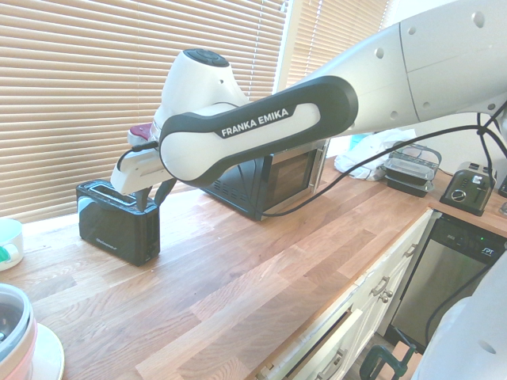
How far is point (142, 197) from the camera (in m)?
0.61
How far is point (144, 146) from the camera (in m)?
0.51
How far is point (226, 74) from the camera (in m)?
0.46
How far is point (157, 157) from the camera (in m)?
0.53
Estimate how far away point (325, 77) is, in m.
0.32
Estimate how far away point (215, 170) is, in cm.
39.3
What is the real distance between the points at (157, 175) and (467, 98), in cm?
46.8
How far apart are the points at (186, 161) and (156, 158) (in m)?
0.16
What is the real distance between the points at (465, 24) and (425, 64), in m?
0.04
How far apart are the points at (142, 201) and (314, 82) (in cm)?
42.9
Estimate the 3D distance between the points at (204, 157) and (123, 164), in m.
0.19
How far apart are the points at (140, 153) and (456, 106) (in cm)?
43.5
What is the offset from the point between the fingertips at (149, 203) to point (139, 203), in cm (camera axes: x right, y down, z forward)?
-0.9, -0.2, -3.6
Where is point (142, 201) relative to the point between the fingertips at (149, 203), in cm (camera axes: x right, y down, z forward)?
0.3, -0.7, -5.2
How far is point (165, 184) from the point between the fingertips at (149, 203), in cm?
6.1
